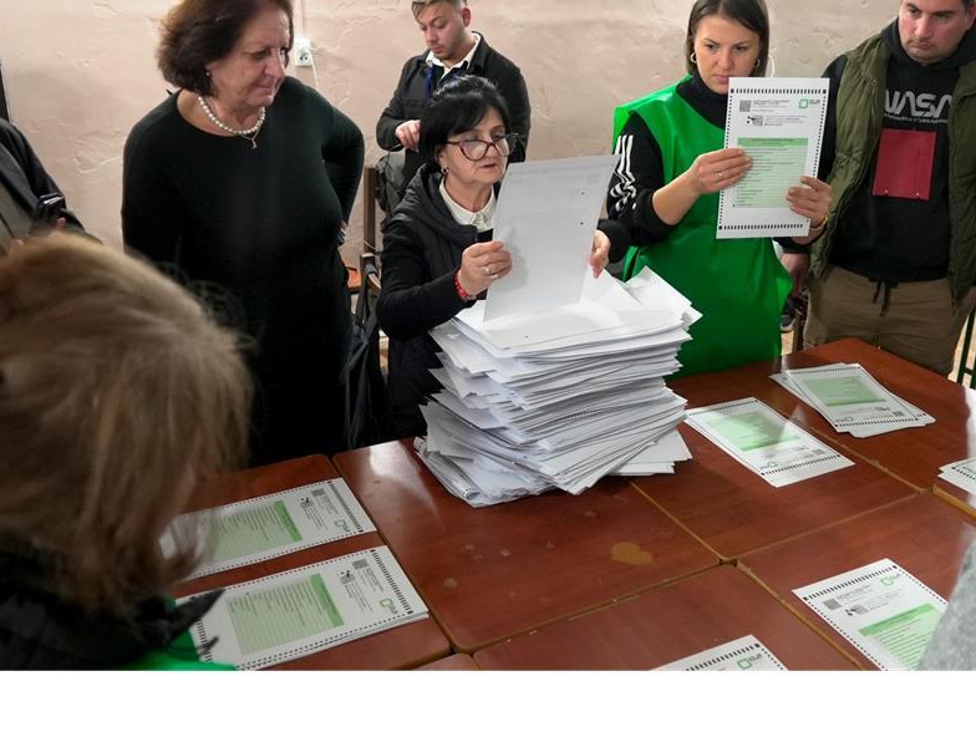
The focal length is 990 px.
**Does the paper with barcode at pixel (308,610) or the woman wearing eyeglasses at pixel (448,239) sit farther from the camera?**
woman wearing eyeglasses

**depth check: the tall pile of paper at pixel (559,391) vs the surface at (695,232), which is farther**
surface at (695,232)

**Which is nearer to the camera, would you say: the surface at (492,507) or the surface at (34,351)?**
surface at (34,351)

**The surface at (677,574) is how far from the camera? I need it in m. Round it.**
1.4

